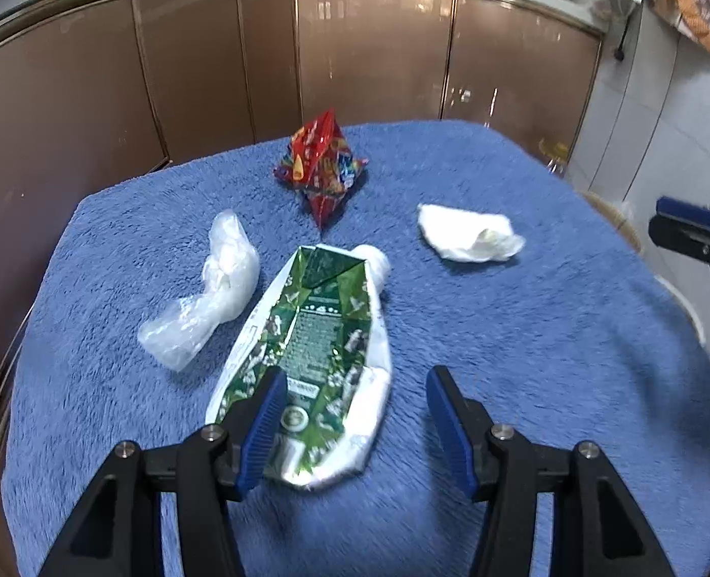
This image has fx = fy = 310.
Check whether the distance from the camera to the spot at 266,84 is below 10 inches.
No

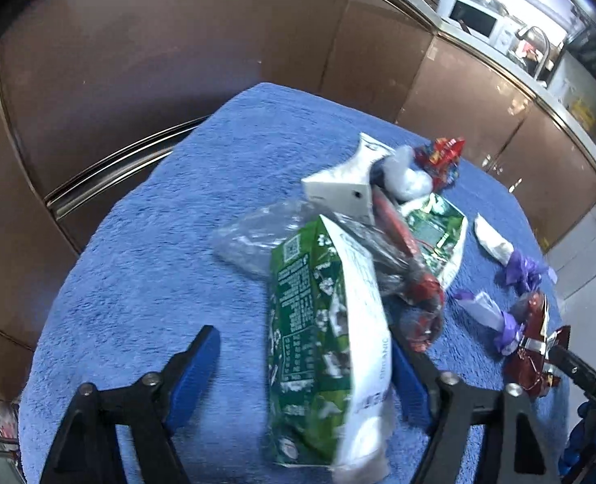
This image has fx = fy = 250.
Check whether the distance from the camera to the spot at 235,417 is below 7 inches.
Yes

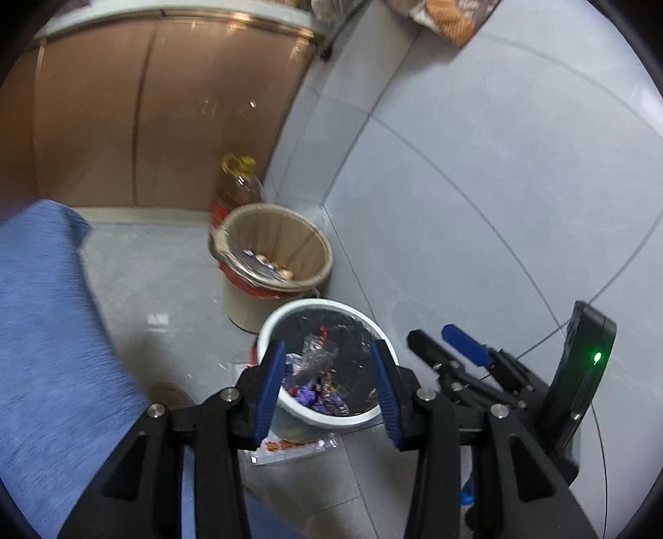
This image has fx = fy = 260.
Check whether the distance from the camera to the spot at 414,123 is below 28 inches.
Yes

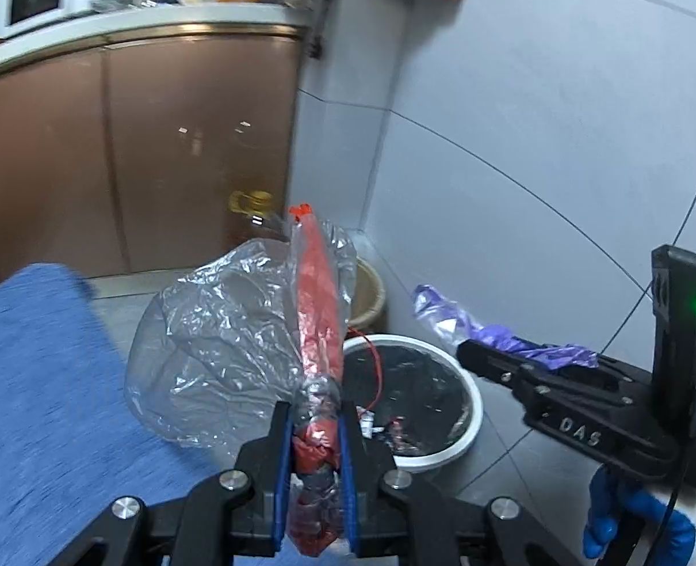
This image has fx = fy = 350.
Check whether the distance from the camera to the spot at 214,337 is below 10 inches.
Yes

